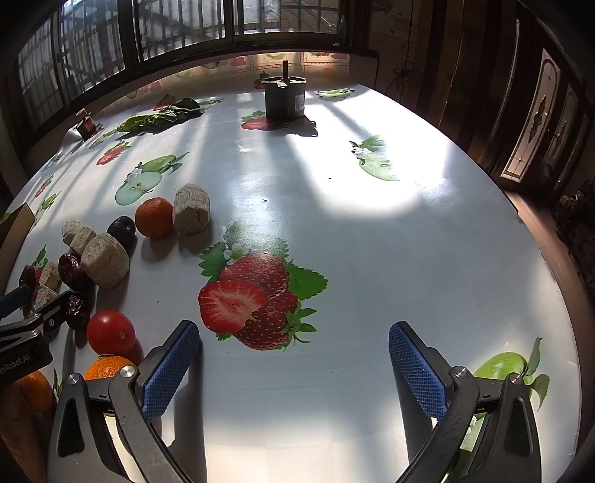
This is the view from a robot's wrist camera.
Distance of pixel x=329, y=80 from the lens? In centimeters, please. 42.1
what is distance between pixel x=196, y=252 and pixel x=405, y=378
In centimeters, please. 14.1
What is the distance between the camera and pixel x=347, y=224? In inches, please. 6.1
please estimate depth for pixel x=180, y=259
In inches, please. 5.4
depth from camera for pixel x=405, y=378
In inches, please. 3.3
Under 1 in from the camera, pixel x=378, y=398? nope
